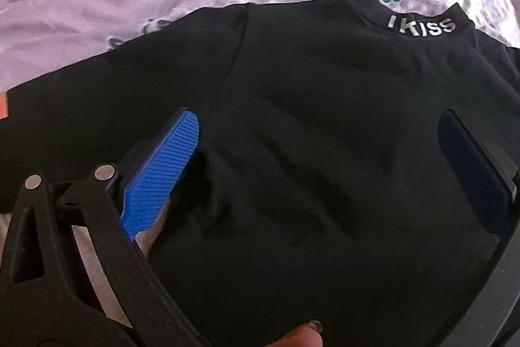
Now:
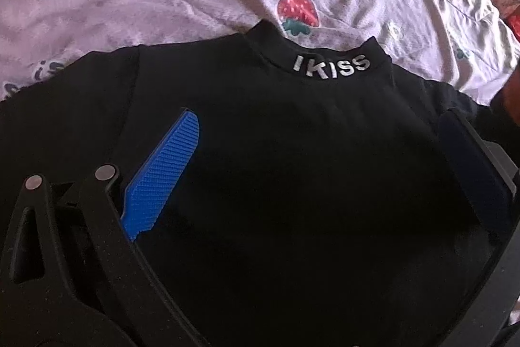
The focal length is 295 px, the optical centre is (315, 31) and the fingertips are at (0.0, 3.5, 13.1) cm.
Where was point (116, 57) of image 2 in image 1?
[226, 12]
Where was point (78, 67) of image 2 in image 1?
[190, 20]
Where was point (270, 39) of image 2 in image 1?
[366, 0]
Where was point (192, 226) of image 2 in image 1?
[293, 160]
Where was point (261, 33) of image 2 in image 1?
out of view
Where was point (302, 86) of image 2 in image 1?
[397, 41]
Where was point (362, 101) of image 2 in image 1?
[450, 58]
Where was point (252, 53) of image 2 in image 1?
[351, 10]
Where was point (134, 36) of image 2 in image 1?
out of view
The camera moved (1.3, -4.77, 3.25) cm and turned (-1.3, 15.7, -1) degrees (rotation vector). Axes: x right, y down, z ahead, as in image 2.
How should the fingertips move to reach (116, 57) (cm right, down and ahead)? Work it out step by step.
Same point in image 1: (226, 12)
Lens distortion: too large to triangulate
Estimated depth ≈ 20.2 cm
Right of the camera ≈ -16.5 cm
Down from the camera ≈ 2.2 cm
From the fingertips = (right, down, depth) - fingertips = (-16.5, 2.2, 20.2) - (0.0, 3.5, 13.1) = (-16.5, -1.3, 7.1) cm
Would closing now pinch that exact spot? no
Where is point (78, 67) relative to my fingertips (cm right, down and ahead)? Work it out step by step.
Same point in image 1: (190, 20)
Lens distortion: too large to triangulate
Estimated depth ≈ 18.0 cm
Right of the camera ≈ -19.2 cm
Down from the camera ≈ 2.9 cm
From the fingertips = (right, down, depth) - fingertips = (-19.2, 2.9, 18.0) - (0.0, 3.5, 13.1) = (-19.2, -0.6, 4.9) cm
Would closing now pinch that exact spot? no
